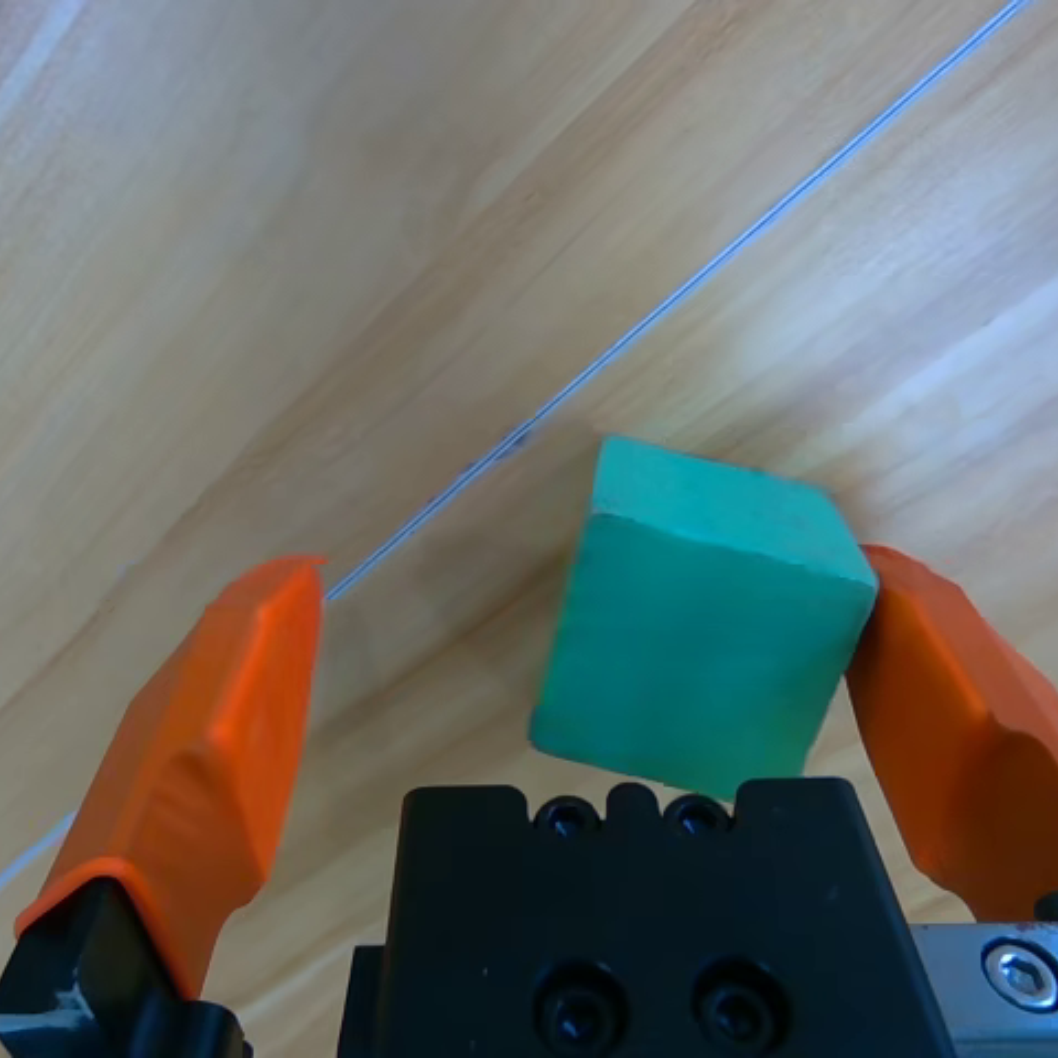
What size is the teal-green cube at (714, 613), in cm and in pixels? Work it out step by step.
Physical size ≈ 5.1 cm
Endpoints: (671, 782), (751, 471)
Apparent size = √((751 - 671)² + (782 - 471)²) = 321 px
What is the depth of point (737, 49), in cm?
12.9
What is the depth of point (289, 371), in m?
0.157
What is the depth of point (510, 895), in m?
0.071
